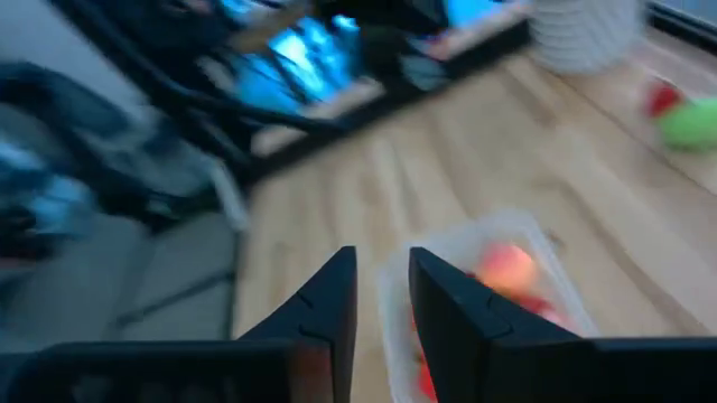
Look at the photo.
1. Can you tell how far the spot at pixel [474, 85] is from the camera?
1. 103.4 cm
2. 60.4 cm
2.
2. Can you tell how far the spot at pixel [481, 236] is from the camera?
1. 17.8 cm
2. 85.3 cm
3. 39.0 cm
3.
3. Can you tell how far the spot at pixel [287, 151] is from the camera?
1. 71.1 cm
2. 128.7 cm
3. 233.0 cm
1.
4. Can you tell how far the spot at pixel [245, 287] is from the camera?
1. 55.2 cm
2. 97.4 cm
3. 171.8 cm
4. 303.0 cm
1.
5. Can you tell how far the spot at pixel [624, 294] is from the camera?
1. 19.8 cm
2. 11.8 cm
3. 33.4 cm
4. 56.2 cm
3.
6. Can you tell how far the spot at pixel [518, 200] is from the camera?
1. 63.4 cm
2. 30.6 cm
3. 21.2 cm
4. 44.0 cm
4.
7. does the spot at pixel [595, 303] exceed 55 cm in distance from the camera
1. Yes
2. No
2.
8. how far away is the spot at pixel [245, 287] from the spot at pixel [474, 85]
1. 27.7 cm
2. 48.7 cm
2.
